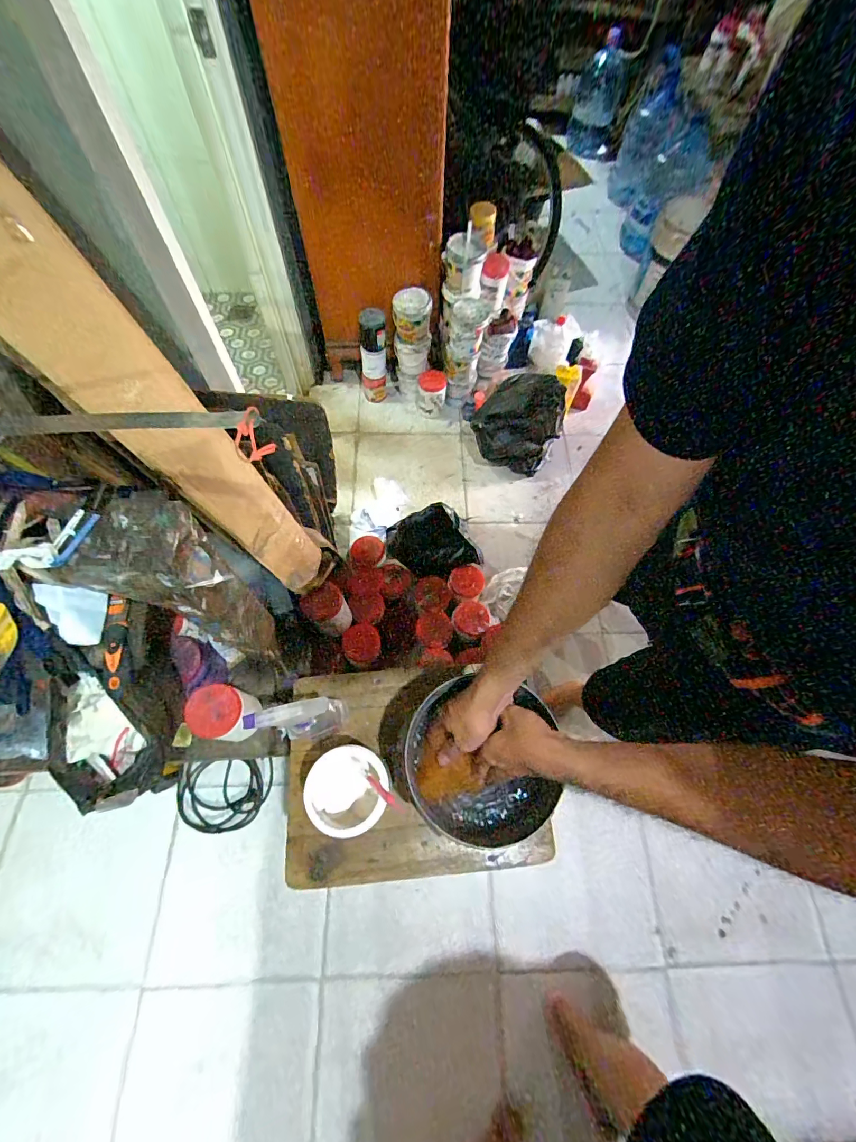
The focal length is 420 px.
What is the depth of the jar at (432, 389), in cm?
163.2
